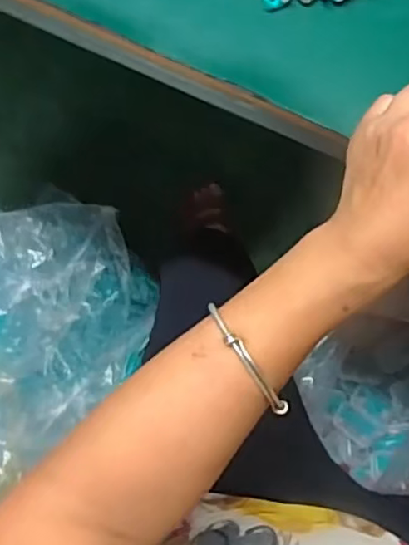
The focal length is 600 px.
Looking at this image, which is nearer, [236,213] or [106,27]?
[106,27]

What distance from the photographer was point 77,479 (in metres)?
0.283

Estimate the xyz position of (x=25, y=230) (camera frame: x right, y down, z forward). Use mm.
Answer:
(-202, -51, 728)

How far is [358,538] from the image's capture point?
39.0 centimetres

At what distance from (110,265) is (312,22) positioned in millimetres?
497

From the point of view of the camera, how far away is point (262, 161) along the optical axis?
3.356 ft

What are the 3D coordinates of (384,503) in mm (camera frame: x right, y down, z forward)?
(153, 193, 499)

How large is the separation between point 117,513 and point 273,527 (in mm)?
160

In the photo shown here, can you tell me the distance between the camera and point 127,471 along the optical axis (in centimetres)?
28.3

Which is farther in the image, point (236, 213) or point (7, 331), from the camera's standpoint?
point (236, 213)

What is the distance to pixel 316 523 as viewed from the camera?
1.318 ft

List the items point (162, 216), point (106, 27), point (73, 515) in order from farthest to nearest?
point (162, 216)
point (106, 27)
point (73, 515)

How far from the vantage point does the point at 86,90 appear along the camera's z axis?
1170 millimetres

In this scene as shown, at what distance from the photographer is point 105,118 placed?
1.211 metres

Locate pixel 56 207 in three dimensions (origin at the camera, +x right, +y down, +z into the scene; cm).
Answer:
(-17.0, -8.0, 74.0)

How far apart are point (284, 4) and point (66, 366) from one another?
0.584 meters

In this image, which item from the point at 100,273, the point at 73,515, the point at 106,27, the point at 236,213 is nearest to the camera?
the point at 73,515

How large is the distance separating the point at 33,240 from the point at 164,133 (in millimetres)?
631

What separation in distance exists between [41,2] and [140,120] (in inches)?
35.20

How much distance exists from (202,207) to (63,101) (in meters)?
0.333

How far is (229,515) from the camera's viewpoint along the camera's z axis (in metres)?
0.424

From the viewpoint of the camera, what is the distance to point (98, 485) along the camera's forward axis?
0.280 m

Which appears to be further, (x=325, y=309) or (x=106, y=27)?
(x=106, y=27)
